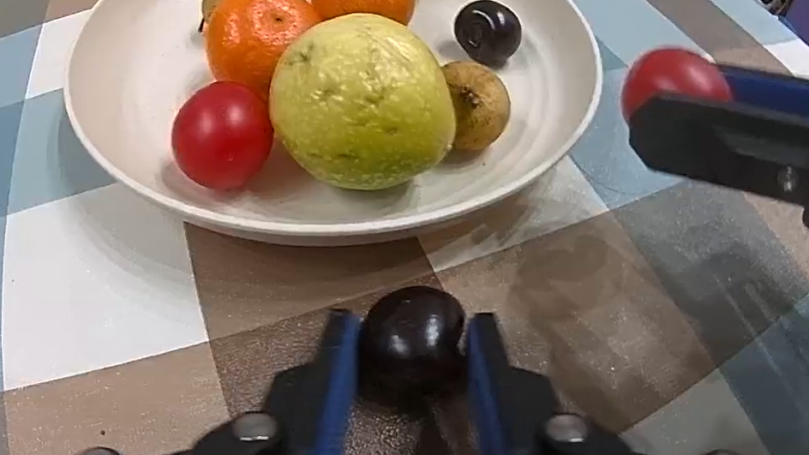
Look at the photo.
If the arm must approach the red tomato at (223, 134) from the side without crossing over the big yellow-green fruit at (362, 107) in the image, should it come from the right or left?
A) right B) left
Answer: B
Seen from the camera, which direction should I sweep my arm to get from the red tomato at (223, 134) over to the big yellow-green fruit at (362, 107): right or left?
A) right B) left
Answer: A
